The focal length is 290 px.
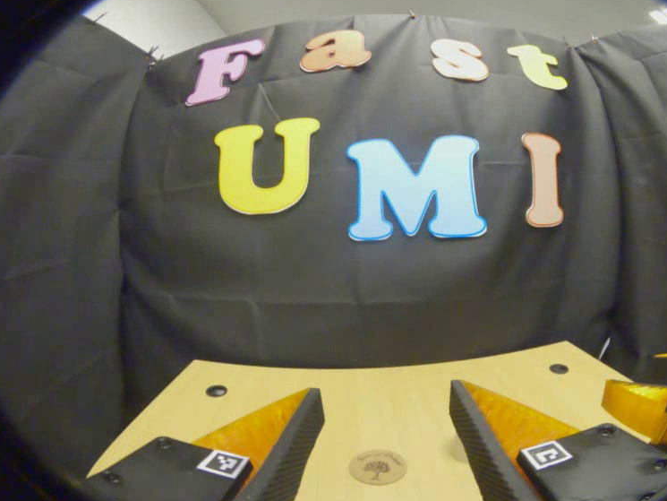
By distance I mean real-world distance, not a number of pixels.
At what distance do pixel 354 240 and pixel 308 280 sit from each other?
0.626 feet

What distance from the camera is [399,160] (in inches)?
30.92

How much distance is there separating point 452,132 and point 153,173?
1.055 metres

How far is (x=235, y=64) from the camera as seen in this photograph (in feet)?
2.770

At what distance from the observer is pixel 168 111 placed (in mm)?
881

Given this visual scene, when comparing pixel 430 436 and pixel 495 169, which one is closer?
pixel 430 436

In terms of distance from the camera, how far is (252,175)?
842 millimetres

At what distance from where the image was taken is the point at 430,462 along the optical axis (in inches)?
14.38

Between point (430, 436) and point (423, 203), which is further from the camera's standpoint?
point (423, 203)

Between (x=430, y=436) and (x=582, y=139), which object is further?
(x=582, y=139)

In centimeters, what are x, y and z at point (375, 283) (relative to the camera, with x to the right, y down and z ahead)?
(12.0, 10.9, 81.3)

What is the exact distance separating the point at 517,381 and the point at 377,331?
44.9cm

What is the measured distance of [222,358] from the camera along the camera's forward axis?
2.898ft

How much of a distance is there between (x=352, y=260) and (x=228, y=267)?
39.1 centimetres

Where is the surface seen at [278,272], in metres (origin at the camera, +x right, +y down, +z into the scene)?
(-0.165, 0.074, 0.846)

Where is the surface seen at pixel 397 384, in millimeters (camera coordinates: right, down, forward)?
(162, 409, 680)

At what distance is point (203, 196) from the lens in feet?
2.839

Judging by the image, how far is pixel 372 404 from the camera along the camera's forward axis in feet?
1.955

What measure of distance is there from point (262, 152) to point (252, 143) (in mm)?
56

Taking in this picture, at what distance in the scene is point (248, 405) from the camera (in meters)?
0.596

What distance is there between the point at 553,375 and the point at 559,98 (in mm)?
1141
